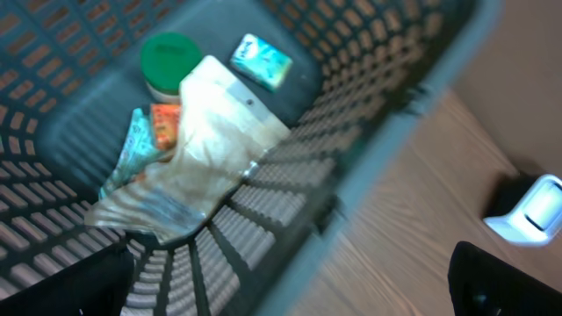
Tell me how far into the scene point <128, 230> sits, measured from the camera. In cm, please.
Around 33.5 cm.
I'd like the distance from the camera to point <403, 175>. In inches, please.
Roughly 20.4 in.
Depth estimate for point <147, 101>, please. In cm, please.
Roughly 38.0 cm.
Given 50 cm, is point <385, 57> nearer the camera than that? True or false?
True.
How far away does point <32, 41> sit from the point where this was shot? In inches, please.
It's about 9.7 in away.
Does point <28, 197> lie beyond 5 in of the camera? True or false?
True.
